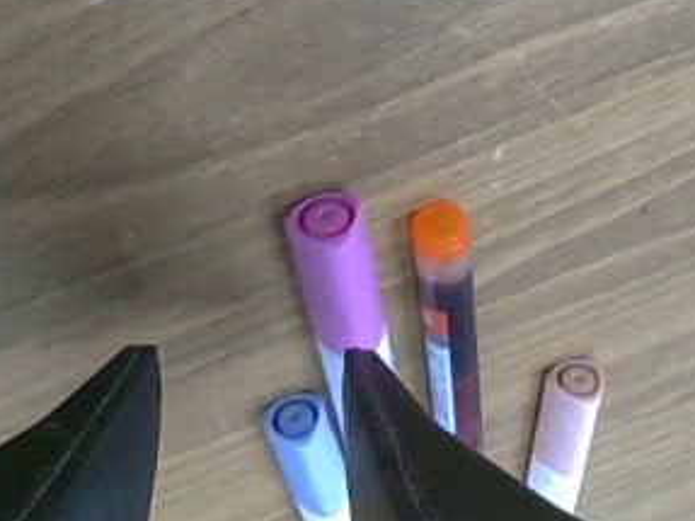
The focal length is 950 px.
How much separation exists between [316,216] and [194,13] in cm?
3.9

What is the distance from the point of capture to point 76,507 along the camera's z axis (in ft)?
0.295

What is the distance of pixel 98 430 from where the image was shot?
0.105 m

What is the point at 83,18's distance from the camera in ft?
0.380

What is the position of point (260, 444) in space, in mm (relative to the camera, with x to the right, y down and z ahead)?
(-18, 38, 194)

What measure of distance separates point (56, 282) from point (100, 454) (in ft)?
0.167

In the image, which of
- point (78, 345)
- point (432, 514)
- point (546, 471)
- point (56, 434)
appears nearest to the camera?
point (432, 514)

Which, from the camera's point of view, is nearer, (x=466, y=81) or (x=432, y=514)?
(x=432, y=514)

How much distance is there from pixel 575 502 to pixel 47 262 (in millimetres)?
155

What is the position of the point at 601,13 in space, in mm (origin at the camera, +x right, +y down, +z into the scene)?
(38, -37, 143)

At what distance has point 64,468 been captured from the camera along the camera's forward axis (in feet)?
0.308

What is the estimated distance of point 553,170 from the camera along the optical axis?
0.540 ft

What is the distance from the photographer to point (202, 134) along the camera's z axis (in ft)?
0.441

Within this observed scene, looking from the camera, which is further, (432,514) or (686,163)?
(686,163)

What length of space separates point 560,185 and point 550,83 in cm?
2.4

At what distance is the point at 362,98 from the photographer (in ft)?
0.457

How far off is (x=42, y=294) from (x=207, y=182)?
3.2 centimetres

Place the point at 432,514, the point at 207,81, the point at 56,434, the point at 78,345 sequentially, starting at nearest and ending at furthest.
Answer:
the point at 432,514 → the point at 56,434 → the point at 207,81 → the point at 78,345

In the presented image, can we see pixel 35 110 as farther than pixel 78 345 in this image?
No

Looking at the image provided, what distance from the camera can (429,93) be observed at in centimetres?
14.3

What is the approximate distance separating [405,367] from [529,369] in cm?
3.2

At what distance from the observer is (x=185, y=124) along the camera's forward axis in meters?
0.132

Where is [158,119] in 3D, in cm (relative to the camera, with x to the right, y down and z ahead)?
(-2.6, -1.9, 13.0)
